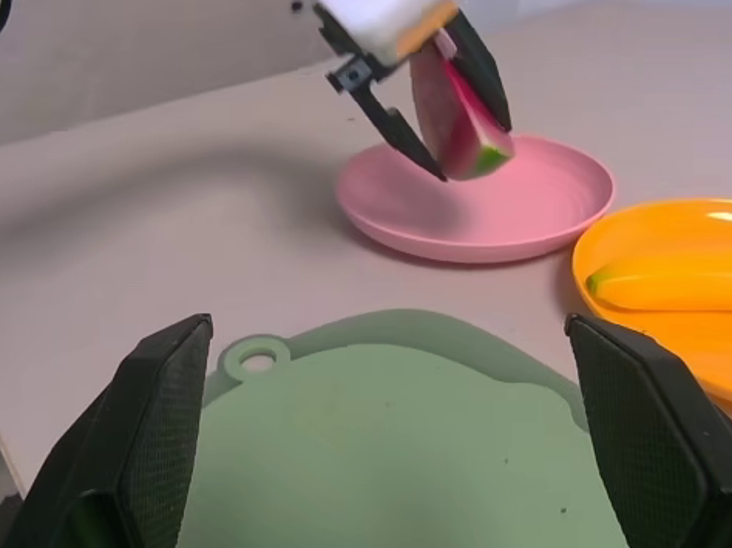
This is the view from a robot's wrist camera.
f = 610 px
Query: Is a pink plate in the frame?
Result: Yes
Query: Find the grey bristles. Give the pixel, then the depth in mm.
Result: I can't find the grey bristles in this picture.
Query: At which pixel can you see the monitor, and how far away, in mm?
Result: I can't tell, because I don't see any monitor.
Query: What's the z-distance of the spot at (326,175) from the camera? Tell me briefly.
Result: Somewhere near 552 mm.
